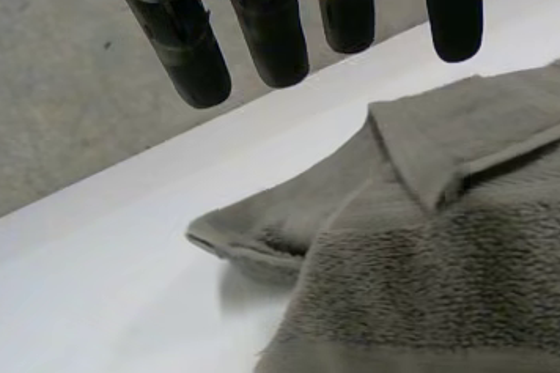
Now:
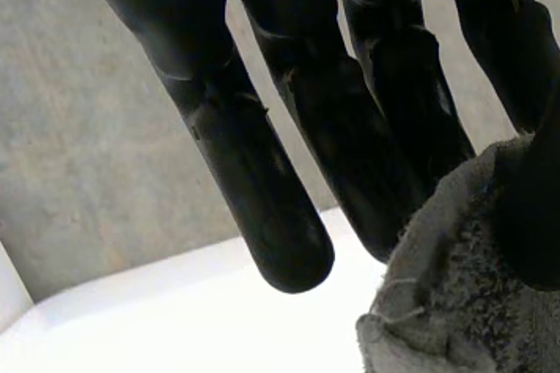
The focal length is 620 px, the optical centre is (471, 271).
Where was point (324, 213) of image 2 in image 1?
[132, 160]
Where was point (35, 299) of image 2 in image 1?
out of view
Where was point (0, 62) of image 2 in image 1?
out of view
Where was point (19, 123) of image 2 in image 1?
out of view
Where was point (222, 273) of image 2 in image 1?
[5, 258]
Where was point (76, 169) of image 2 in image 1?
out of view
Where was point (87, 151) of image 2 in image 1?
out of view
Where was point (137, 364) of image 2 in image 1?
out of view
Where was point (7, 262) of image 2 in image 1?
out of view
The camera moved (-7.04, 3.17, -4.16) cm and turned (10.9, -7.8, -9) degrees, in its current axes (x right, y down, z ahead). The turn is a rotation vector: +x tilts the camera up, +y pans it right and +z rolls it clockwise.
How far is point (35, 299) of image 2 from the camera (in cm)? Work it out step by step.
In image 1: out of view, so can't triangulate
Depth ≈ 64.8 cm
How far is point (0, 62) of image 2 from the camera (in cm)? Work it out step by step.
In image 1: out of view, so can't triangulate
Depth ≈ 59.3 cm
